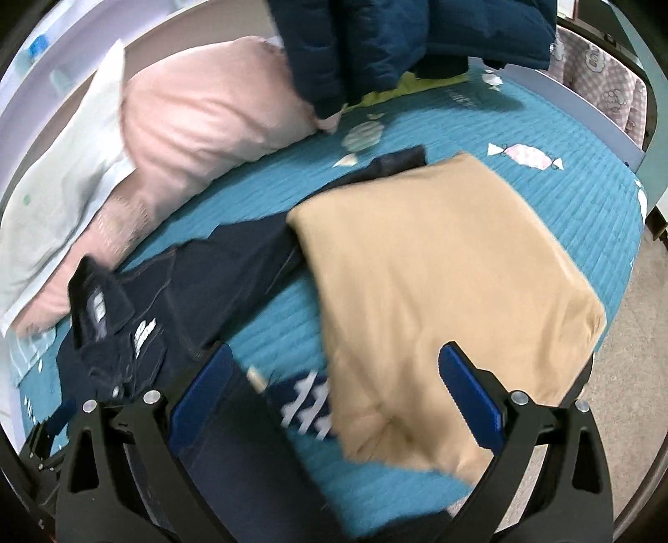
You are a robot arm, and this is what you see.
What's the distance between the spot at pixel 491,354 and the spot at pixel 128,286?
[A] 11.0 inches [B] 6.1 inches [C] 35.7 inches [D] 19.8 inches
D
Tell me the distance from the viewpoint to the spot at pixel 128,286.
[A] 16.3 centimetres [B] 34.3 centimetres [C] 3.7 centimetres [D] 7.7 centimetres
B
